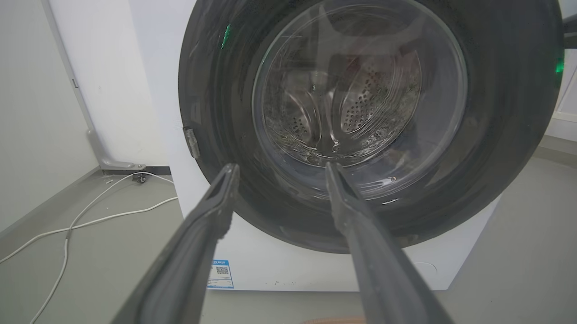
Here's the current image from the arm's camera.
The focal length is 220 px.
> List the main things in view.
Washing machine, gripper fingers, white cables, blue and white label, grey floor
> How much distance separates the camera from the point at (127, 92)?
Around 90.6cm.
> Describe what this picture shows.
A robot gripper's two dark fingers reach toward a white front-loading washing machine with a large round dark-rimmed door, while white cables lie on the grey floor to the left.
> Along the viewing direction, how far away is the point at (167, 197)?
Around 94.3cm.
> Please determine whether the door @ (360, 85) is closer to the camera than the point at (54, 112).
Yes.
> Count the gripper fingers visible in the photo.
Two gripper fingers
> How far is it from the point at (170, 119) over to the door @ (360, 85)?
Around 30.9cm.
